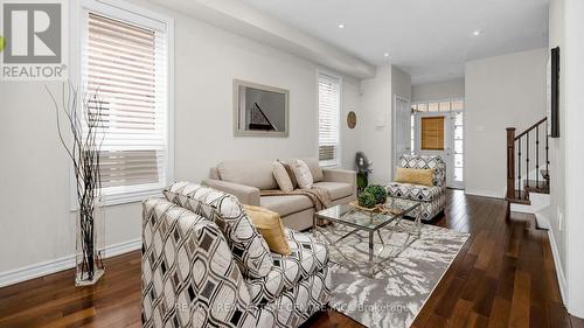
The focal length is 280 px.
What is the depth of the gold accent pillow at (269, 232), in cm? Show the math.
Opposite edges: (254, 205), (287, 255)
Physical size ≈ 33.9 cm
Size in the image = √((287 − 254)² + (255 − 205)²) = 60 px
Depth = focal length × physical size ÷ size in the image = 280 × 33.9 ÷ 60 = 158.2 cm
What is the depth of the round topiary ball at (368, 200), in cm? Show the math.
Opposite edges: (357, 199), (376, 199)
Physical size ≈ 18.8 cm
Size in the image = 376 − 357 = 19 px
Depth = focal length × physical size ÷ size in the image = 280 × 18.8 ÷ 19 = 277.1 cm
